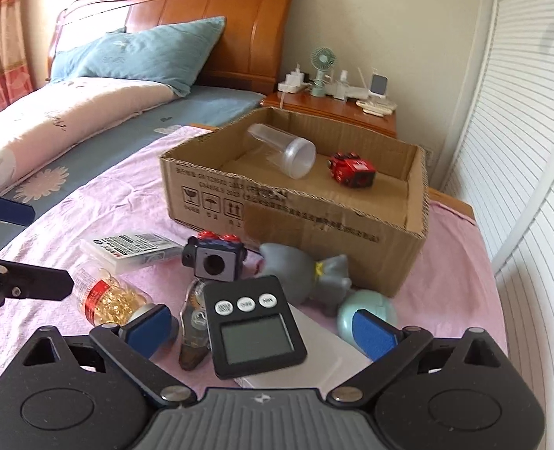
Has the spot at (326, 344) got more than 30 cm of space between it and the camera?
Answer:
No.
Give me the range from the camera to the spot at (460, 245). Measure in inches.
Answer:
13.0 in.
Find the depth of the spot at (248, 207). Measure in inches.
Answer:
10.0 in.
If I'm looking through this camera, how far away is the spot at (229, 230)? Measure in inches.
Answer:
11.0 in.
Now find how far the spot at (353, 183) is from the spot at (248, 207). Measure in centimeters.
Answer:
17.7 cm.
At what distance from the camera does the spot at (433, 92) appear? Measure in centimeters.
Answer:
105.7 cm.
